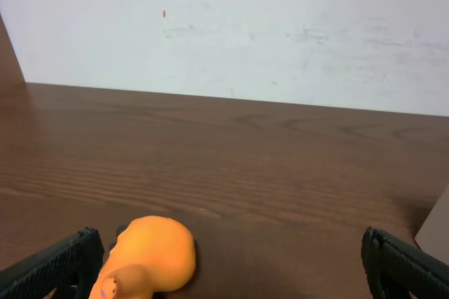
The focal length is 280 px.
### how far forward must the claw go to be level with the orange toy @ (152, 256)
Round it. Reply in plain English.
It's 8 cm.

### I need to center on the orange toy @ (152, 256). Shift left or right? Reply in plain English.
Easy: left.

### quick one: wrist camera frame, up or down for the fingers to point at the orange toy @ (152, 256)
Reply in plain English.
Move down in the image.

